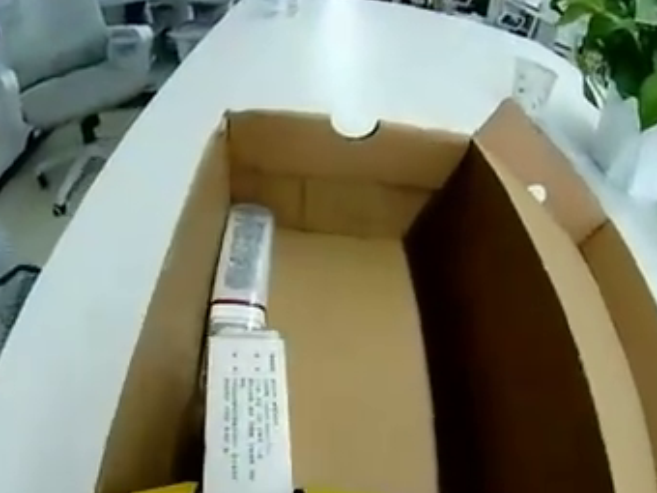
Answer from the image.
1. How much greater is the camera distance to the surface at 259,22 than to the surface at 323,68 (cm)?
Approx. 22.8 centimeters.
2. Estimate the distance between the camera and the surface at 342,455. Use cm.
Approx. 17.5 centimeters.
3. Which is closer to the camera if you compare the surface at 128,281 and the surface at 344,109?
The surface at 128,281.
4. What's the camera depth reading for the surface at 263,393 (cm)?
Approx. 12.6 centimeters.
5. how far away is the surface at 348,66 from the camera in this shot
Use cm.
Approx. 59.3 centimeters.
